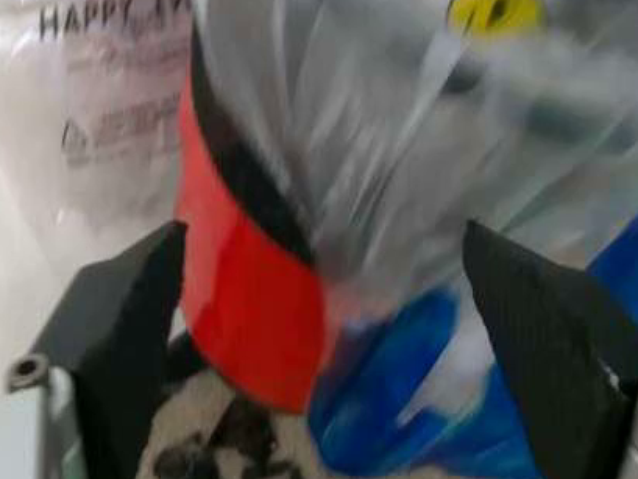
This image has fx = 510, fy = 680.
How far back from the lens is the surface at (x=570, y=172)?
Around 168 mm
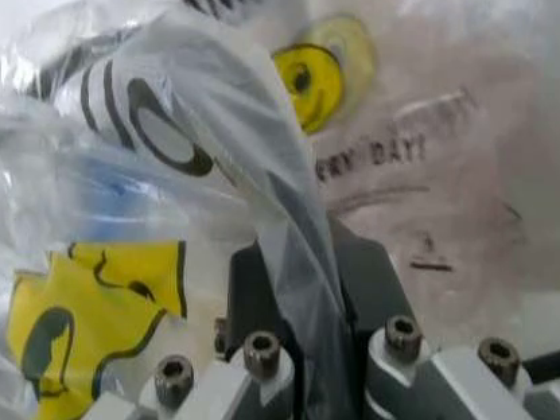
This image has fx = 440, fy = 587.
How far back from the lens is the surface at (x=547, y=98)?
Around 248 mm
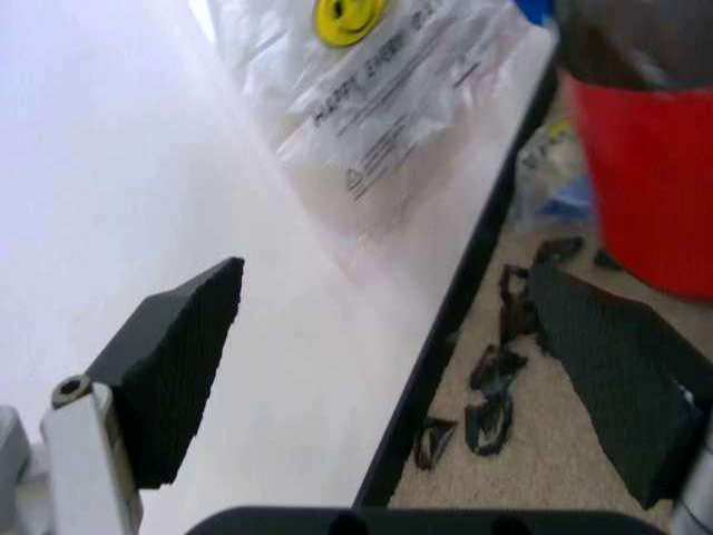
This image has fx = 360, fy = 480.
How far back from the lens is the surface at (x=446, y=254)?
Around 547 mm
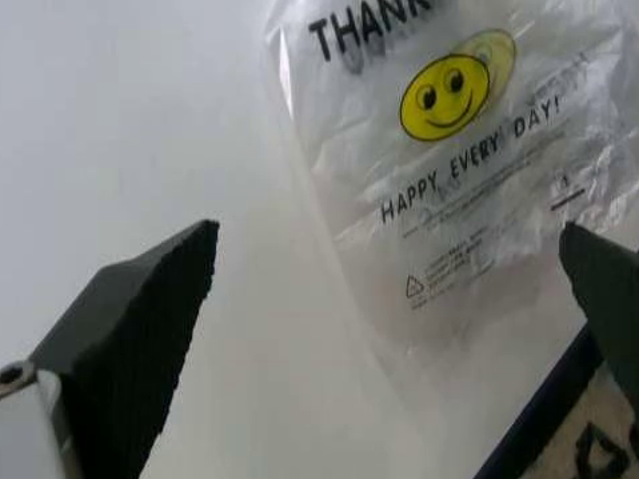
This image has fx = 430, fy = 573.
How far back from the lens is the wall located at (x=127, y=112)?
Around 384 mm
